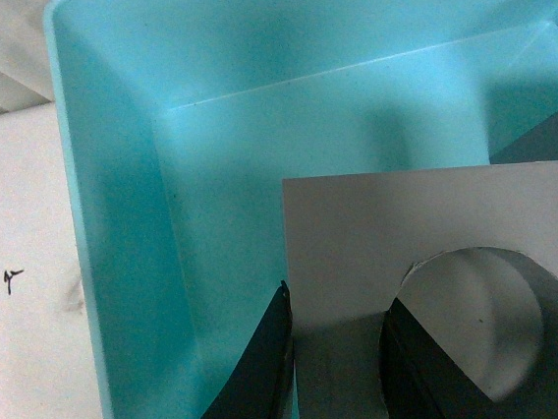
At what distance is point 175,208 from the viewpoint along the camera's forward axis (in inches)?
9.53

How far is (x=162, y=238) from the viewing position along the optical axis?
8.58 inches

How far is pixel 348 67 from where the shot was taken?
26.5 centimetres

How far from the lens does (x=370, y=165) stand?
25.1 cm

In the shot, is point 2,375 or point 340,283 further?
point 2,375

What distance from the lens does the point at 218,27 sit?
0.651 ft

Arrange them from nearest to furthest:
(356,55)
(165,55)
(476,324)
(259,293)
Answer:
(476,324) < (165,55) < (259,293) < (356,55)

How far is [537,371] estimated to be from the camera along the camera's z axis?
102 mm

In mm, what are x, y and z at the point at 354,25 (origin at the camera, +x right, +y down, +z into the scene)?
(44, -107, 225)

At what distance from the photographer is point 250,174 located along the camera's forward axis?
0.815ft

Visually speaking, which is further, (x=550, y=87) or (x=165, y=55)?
(x=550, y=87)

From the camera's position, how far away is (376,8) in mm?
216

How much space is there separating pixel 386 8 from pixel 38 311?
0.889 ft

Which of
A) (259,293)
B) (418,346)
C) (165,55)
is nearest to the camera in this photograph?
(418,346)

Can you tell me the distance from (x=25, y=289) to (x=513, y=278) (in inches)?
10.27

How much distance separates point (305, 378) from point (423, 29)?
9.31 inches

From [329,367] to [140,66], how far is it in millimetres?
185

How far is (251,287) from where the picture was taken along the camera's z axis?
0.232 meters

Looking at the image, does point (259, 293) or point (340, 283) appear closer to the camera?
point (340, 283)

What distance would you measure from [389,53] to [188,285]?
0.201 m

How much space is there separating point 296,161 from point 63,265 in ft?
0.519

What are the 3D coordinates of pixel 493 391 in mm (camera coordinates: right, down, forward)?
(59, 50, 104)

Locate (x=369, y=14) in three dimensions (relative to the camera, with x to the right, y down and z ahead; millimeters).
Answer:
(52, -111, 220)
